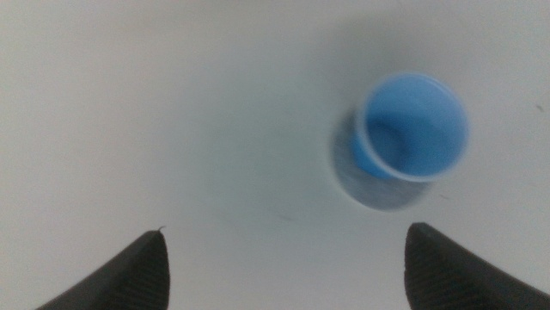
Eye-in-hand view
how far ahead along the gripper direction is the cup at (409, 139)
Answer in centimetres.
~20.1 centimetres

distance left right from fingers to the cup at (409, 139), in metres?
0.106 metres to the right

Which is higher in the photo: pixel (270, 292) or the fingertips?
the fingertips

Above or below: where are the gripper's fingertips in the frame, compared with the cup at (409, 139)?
below

